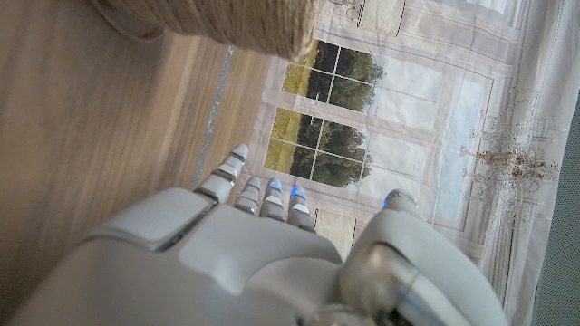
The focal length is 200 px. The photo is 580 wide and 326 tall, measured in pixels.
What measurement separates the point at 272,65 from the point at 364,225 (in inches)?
18.01

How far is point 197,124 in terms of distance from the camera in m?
0.227

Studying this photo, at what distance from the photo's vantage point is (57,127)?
9.6cm

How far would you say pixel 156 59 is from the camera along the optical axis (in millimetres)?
146

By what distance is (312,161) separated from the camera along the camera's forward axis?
1.726 feet

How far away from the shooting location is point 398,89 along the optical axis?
0.535 metres

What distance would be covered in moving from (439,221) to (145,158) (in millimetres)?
645

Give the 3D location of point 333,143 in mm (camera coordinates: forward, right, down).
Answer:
(530, 103, -65)

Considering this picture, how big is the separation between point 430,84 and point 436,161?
191 mm

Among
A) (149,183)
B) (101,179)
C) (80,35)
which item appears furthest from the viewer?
(149,183)

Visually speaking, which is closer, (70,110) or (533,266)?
(70,110)

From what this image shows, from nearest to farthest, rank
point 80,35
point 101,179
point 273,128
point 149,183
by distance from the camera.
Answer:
1. point 80,35
2. point 101,179
3. point 149,183
4. point 273,128

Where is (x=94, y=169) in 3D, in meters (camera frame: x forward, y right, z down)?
(0.120, -0.119, 0.000)

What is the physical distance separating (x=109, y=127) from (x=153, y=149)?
0.150ft

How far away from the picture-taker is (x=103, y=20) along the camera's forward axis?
0.344ft

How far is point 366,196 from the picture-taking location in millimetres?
529

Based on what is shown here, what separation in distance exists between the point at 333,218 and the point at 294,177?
14.1 centimetres

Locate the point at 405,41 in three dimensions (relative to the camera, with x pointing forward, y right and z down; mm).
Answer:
(538, 298, -318)

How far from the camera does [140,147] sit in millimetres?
152

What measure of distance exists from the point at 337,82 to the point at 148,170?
0.486 metres

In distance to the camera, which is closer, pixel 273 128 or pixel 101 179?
pixel 101 179

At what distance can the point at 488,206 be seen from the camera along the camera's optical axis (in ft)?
1.746

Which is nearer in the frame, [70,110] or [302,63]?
[70,110]
